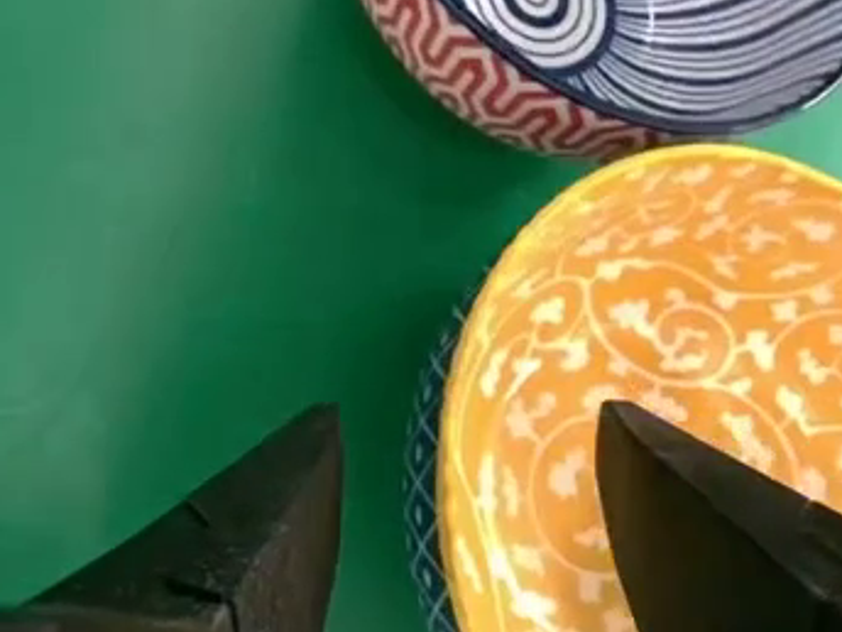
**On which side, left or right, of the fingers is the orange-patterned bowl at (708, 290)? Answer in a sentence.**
To reach the orange-patterned bowl at (708, 290), the hand has to go right.

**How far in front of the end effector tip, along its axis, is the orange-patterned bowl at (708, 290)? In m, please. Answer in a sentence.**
Looking down the gripper's axis, the fingertips are behind the orange-patterned bowl at (708, 290) by 0.052 metres.

